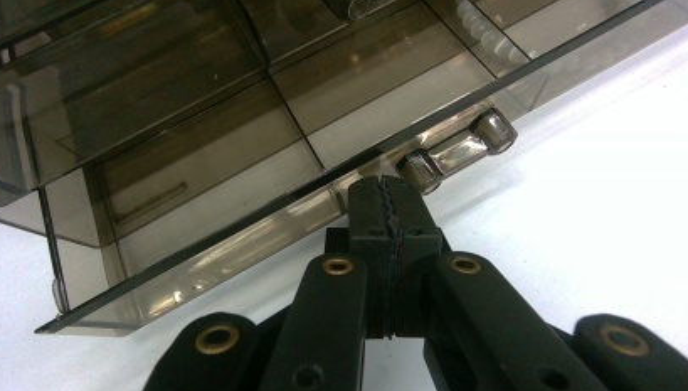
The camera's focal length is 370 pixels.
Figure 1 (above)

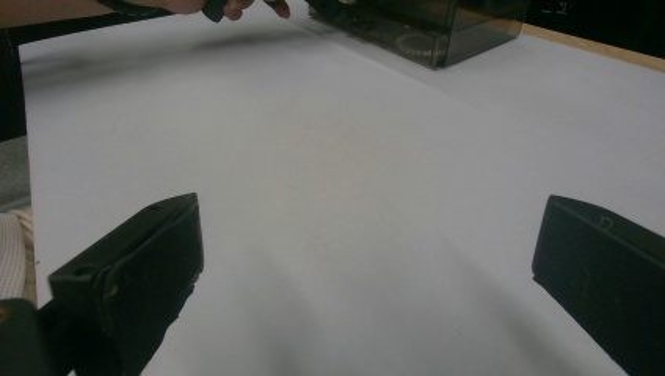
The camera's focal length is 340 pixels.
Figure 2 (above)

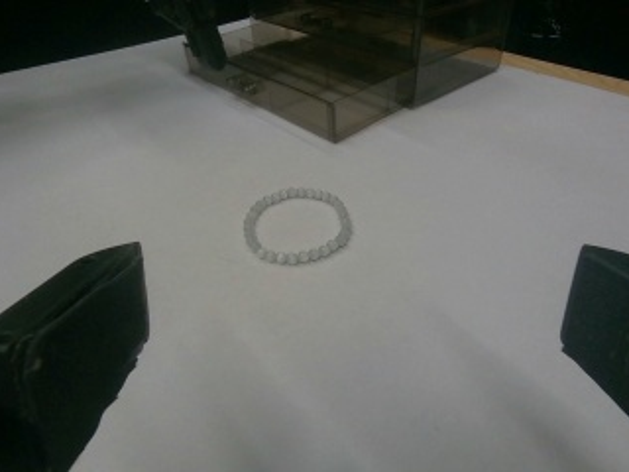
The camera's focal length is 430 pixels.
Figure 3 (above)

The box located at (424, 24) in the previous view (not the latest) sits thirty-three centimetres from the camera.
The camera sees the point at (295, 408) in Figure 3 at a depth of sixteen centimetres.
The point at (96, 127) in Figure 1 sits nine centimetres from the camera.
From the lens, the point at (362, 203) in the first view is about eight centimetres away.
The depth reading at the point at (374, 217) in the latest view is twenty-five centimetres.
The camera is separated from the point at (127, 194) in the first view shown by thirteen centimetres.
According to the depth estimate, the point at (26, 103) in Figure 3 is forty-one centimetres from the camera.
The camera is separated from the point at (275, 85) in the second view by thirty-two centimetres.
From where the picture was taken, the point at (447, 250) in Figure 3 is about twenty-two centimetres away.
